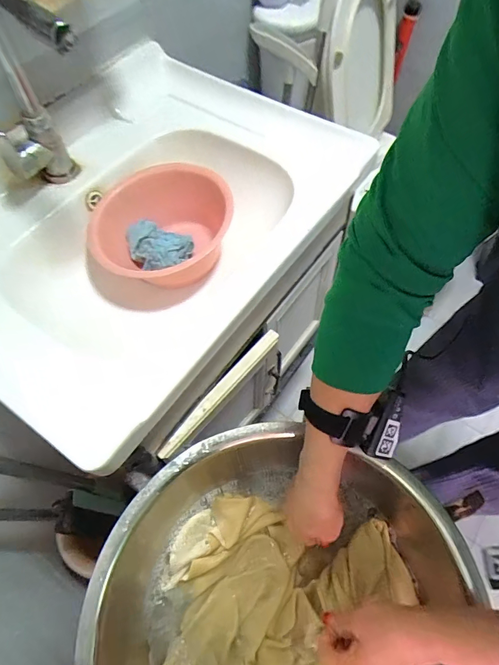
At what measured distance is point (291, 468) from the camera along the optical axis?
1.631 feet

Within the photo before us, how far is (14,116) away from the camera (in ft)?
1.86

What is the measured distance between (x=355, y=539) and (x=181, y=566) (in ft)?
0.68

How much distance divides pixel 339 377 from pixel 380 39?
41.25 inches

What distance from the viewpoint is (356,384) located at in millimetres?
325

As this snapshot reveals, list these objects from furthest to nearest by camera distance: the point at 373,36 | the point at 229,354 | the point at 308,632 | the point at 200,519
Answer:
the point at 373,36, the point at 229,354, the point at 200,519, the point at 308,632

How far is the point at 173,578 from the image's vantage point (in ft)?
1.44

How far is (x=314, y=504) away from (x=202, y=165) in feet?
1.84

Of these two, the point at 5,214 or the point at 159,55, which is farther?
the point at 159,55

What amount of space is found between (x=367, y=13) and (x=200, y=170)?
621 mm

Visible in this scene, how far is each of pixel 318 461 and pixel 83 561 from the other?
60.7 centimetres

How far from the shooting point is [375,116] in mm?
1107

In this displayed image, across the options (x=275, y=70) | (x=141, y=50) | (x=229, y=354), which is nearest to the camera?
(x=229, y=354)

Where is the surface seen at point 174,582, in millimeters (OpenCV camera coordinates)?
(-86, 289, 438)

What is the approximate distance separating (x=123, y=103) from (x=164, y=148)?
0.12 m

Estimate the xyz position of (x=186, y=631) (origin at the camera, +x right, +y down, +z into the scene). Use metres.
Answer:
(-0.068, 0.329, 0.413)

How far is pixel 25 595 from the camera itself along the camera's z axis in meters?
0.63

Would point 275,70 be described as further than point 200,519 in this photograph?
Yes

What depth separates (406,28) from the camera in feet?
3.91

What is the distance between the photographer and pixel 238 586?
0.43 metres

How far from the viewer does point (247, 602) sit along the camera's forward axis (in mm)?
424

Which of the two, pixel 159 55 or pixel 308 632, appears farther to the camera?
pixel 159 55

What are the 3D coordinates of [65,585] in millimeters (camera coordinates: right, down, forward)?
(-353, 488, 737)
